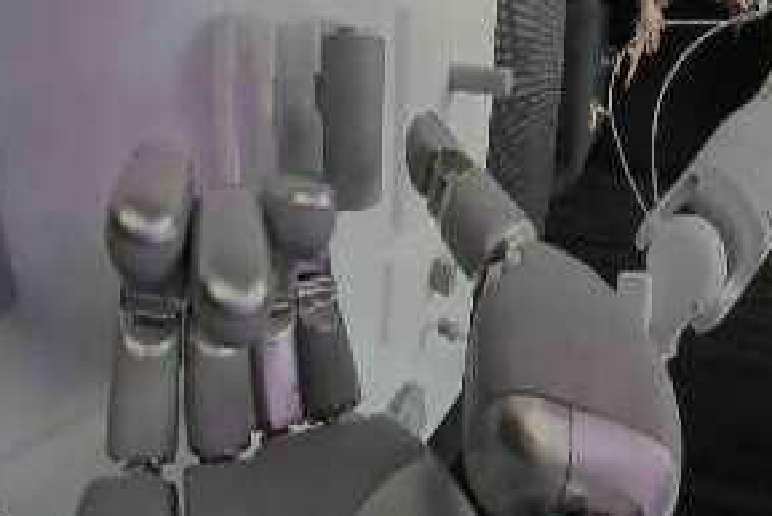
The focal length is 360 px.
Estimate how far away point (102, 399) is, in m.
0.10
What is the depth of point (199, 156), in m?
0.12
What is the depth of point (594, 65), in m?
1.17
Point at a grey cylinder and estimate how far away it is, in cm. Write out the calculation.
Pixel: (348, 89)
Endpoints: (324, 120), (383, 120)
Size in pixels = 383 − 324 = 59 px
Actual size ≈ 2.4 cm
Distance from the camera = focal length × actual size / size in pixels = 360 × 2.4 / 59 = 14.6 cm
